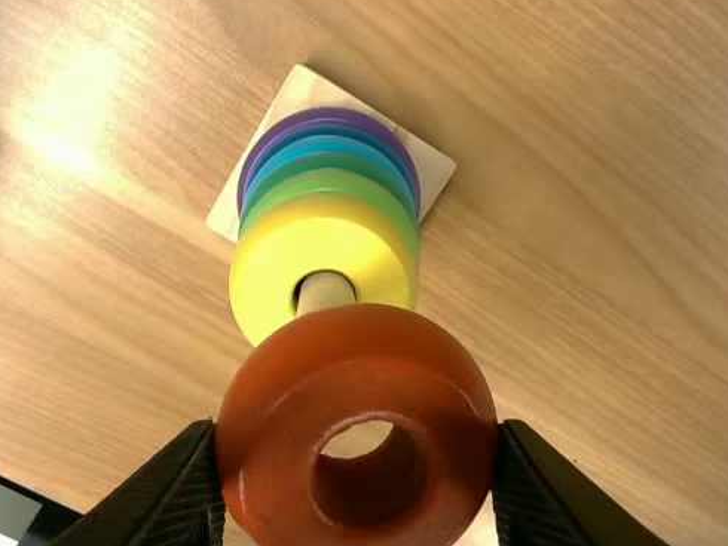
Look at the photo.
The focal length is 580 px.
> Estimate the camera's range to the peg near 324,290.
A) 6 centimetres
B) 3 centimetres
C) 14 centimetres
C
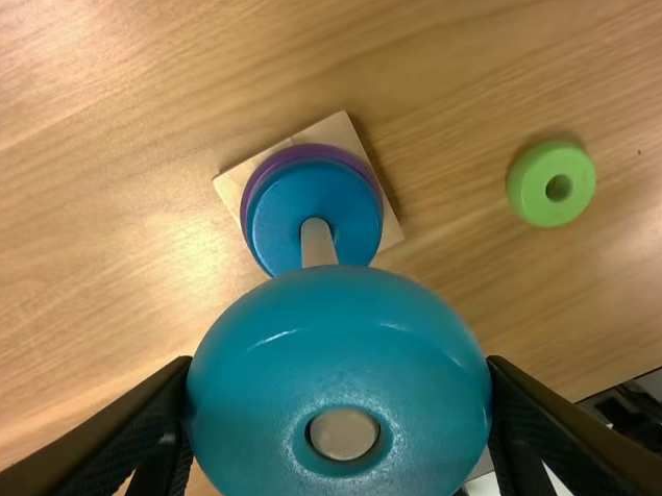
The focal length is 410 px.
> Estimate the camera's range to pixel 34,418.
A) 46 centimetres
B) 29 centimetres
B
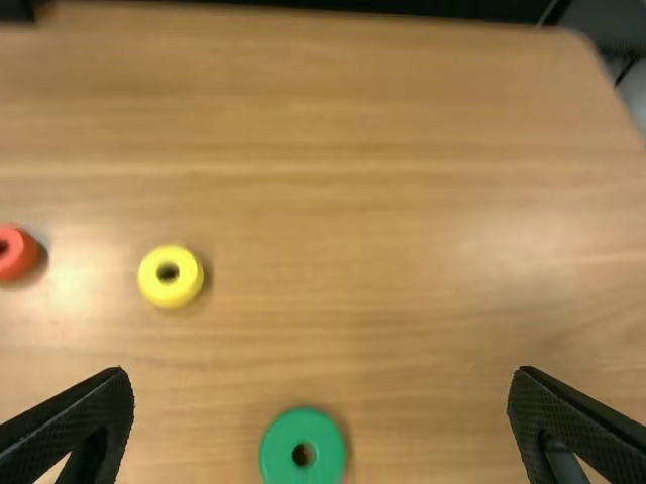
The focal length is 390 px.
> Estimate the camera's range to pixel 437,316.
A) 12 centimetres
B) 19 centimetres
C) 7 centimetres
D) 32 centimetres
D
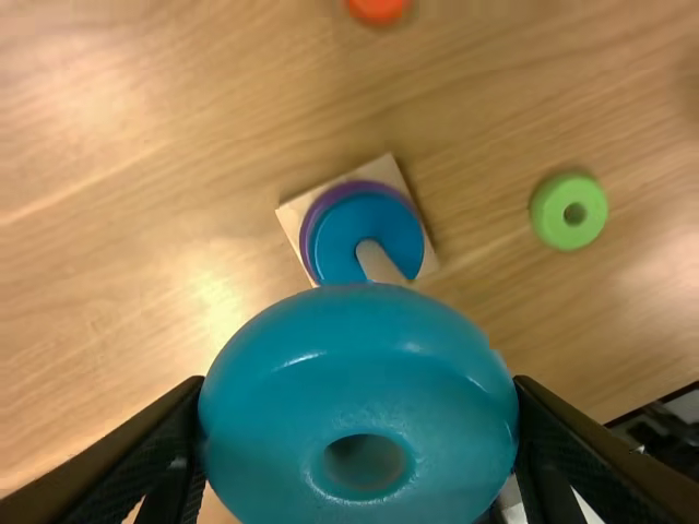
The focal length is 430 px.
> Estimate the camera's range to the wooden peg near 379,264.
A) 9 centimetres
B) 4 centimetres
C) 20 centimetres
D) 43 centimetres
C
